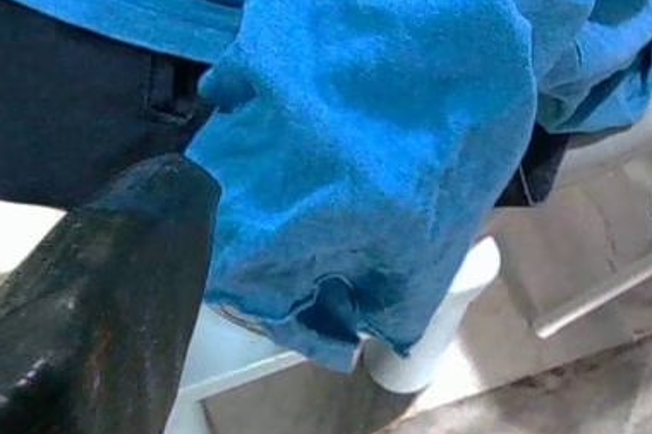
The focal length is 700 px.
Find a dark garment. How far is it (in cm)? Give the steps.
Location: (81, 105)
Endpoints: (36, 202), (91, 33)
Size in pixels = √((91 - 36)² + (202 - 33)²) = 178 px
Real size ≈ 4.5 cm
Distance = focal length × real size / size in pixels = 700 × 4.5 / 178 = 17.7 cm
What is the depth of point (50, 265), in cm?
6.8
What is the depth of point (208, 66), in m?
0.172
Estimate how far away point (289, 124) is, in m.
0.145
